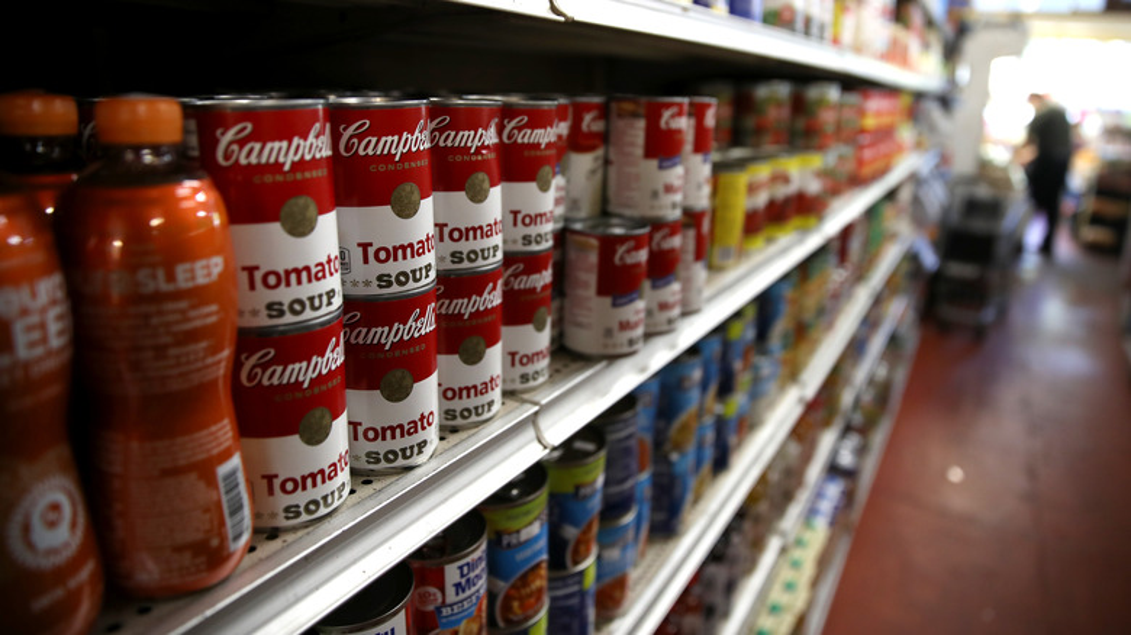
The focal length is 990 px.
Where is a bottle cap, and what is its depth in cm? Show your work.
Position in the image: (138, 121)
Opposite edges: (94, 119), (181, 122)
Size in pixels = √((181 - 94)² + (122 - 119)²) = 87 px
Real size ≈ 3.5 cm
Distance = focal length · real size / size in pixels = 990 · 3.5 / 87 = 39.8 cm
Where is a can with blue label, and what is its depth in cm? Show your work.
Position in the image: (516, 550)
Opposite edges: (512, 628), (527, 469)
Size in pixels = √((527 - 512)² + (628 - 469)²) = 160 px
Real size ≈ 11.3 cm
Distance = focal length · real size / size in pixels = 990 · 11.3 / 160 = 69.9 cm
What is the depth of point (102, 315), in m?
0.396
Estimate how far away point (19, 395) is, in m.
0.372
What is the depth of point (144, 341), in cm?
40.1
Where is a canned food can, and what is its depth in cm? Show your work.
Position in the image: (276, 203)
Opposite edges: (253, 102), (299, 322)
Size in pixels = √((299 - 253)² + (322 - 102)²) = 225 px
Real size ≈ 10.6 cm
Distance = focal length · real size / size in pixels = 990 · 10.6 / 225 = 46.6 cm
